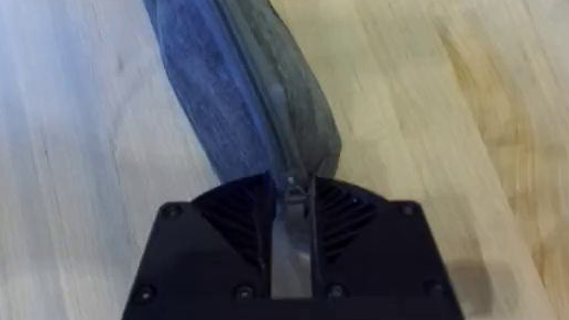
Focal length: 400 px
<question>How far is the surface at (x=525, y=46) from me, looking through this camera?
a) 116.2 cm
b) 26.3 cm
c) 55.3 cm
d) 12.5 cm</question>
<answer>b)</answer>
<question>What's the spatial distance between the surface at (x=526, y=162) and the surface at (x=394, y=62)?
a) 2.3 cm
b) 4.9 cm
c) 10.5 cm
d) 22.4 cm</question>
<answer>c)</answer>
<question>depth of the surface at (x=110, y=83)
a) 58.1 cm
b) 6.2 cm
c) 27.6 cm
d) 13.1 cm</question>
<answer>c)</answer>
